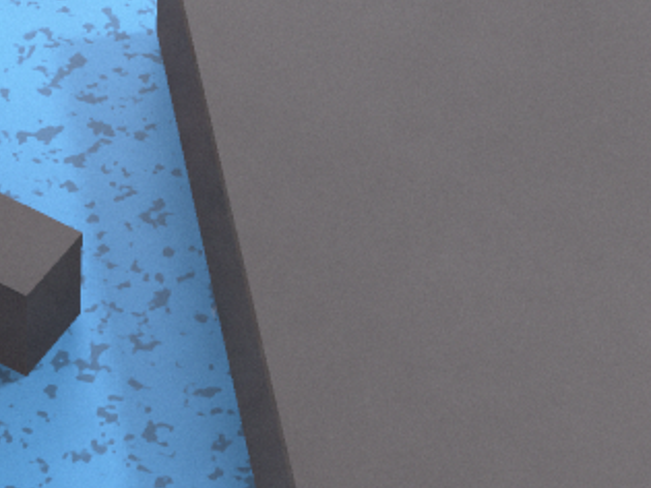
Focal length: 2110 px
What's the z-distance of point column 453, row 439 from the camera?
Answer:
approximately 42.2 cm
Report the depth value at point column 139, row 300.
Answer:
approximately 48.3 cm
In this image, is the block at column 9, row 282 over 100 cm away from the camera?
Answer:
no
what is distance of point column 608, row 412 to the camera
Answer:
approximately 43.0 cm
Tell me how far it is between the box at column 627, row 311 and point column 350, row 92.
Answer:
approximately 8.4 cm
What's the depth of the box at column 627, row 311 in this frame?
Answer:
approximately 45.0 cm
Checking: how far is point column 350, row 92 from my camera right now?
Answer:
approximately 48.5 cm
